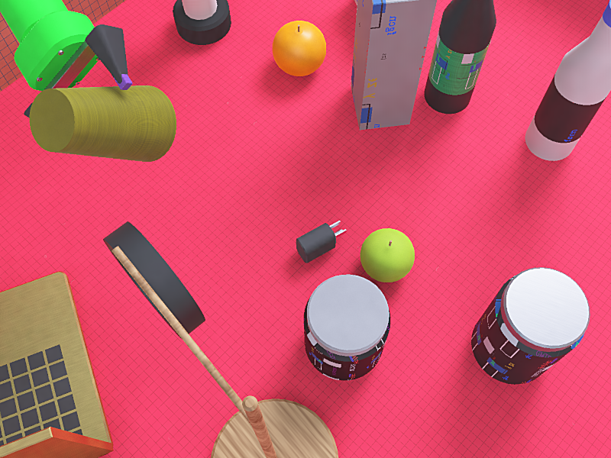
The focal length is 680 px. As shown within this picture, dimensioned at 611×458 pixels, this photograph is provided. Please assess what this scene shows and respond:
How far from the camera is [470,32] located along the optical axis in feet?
2.43

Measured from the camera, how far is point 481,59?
0.79 metres

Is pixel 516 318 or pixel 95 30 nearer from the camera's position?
pixel 95 30

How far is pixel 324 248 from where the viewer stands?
0.77 metres

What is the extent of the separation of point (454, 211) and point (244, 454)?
36.6 centimetres

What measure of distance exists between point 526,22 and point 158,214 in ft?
1.84

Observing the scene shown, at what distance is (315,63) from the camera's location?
0.86m

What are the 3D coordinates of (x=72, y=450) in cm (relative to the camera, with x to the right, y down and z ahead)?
(-20.3, 19.3, 59.5)

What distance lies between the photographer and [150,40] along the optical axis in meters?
0.93

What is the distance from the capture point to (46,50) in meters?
0.58

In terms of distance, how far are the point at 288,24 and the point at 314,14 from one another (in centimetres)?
10.0

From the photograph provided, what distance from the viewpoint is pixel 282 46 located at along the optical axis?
2.798 feet

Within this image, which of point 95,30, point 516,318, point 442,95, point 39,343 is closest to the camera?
point 95,30

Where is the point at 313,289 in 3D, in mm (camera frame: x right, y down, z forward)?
(9, 68, 770)

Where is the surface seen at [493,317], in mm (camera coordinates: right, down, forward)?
(177, 84, 645)

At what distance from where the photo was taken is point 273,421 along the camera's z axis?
694mm

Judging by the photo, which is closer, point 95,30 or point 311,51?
point 95,30

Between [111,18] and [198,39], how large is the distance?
5.40 inches

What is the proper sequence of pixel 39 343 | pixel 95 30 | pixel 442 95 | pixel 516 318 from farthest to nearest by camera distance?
1. pixel 442 95
2. pixel 39 343
3. pixel 516 318
4. pixel 95 30

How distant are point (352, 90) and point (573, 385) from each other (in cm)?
44.0

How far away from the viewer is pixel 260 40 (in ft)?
3.04

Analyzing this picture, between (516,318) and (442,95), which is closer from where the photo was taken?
(516,318)

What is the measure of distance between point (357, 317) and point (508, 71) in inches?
17.46
